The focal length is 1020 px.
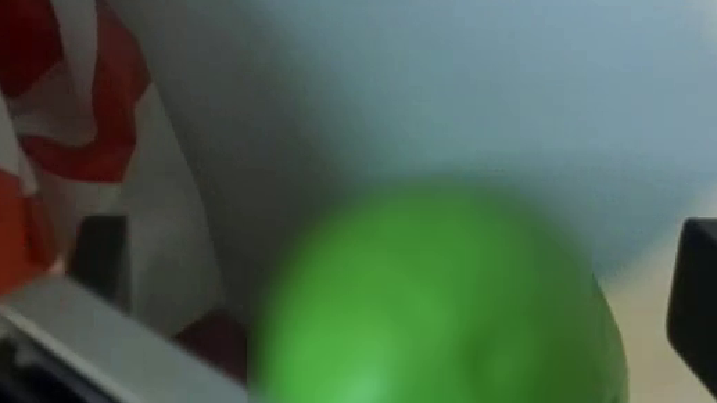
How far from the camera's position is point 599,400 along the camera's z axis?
0.682 ft

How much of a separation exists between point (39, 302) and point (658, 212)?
0.577 feet

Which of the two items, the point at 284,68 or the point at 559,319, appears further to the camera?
the point at 284,68

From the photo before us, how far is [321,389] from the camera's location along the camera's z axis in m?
0.196

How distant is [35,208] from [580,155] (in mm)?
128

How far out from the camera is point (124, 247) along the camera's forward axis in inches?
5.37

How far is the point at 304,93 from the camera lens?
23.4cm

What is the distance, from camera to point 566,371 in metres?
0.200

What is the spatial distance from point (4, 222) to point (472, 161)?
11.5 cm

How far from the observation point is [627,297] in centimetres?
26.6

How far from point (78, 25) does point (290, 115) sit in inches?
2.35

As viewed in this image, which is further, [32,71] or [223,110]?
[223,110]

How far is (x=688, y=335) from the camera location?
0.169 metres

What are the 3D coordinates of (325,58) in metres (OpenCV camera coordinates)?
(-0.008, -0.032, 0.230)

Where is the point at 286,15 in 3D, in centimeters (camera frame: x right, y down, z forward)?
(-1.6, -4.1, 22.4)

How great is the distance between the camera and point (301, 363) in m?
0.200

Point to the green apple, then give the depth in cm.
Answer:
(447, 341), 19.2 cm
